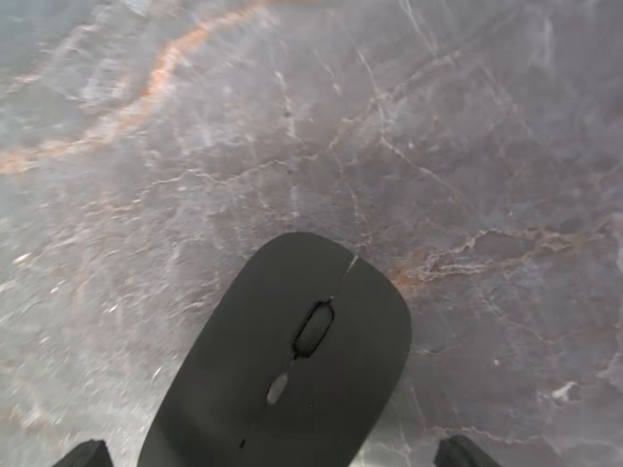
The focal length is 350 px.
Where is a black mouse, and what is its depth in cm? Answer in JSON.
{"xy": [289, 373], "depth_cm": 10.0}
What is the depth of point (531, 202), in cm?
10.7
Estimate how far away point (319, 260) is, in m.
0.105
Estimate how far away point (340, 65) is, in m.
0.118
